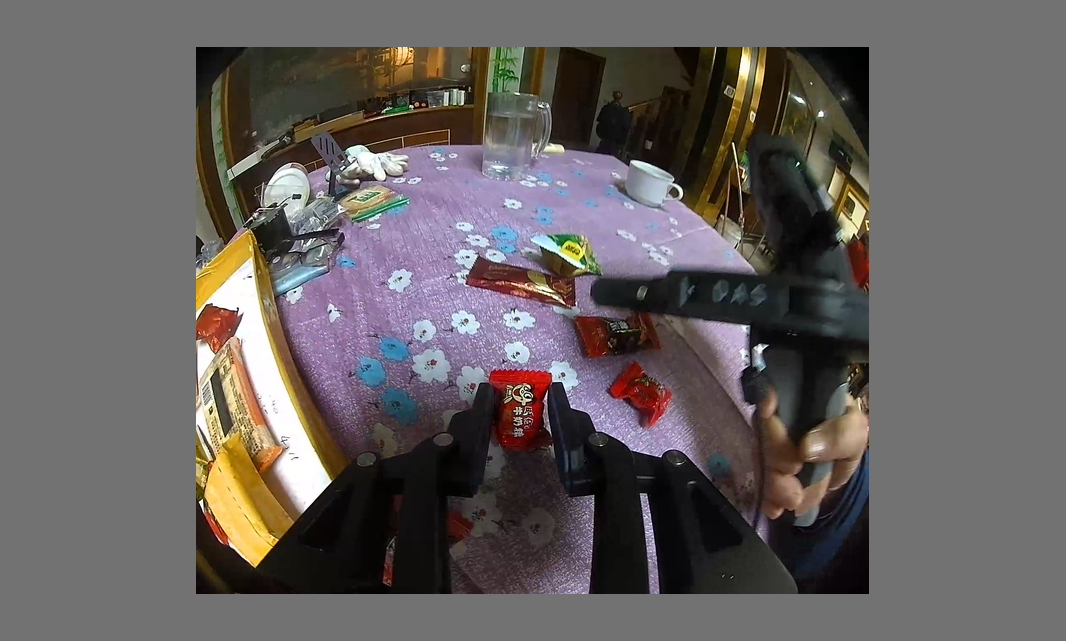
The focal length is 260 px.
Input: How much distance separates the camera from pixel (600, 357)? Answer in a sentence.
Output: Measured from the camera, pixel (600, 357) is 173 mm away.
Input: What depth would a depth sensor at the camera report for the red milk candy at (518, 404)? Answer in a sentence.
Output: The range from the camera to the red milk candy at (518, 404) is 112 mm.
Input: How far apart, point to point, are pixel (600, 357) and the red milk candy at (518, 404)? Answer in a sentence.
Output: Measured point to point, pixel (600, 357) and the red milk candy at (518, 404) are 84 mm apart.
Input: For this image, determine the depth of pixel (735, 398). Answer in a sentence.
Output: In camera coordinates, pixel (735, 398) has a depth of 155 mm.
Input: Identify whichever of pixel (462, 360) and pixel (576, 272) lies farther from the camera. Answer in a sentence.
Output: Given pixel (462, 360) and pixel (576, 272), the farther one from the lens is pixel (576, 272).
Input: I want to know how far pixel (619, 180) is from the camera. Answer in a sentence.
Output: From the lens, pixel (619, 180) is about 441 mm away.
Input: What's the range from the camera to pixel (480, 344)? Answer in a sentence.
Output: Measured from the camera, pixel (480, 344) is 167 mm away.
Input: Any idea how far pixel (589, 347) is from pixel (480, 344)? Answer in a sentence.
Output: Measured point to point, pixel (589, 347) and pixel (480, 344) are 73 mm apart.
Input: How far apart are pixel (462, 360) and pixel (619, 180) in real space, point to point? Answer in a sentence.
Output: The distance from pixel (462, 360) to pixel (619, 180) is 484 mm.
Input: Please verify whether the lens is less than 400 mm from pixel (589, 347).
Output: yes
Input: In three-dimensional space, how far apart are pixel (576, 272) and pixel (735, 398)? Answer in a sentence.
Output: The direct distance between pixel (576, 272) and pixel (735, 398) works out to 182 mm.
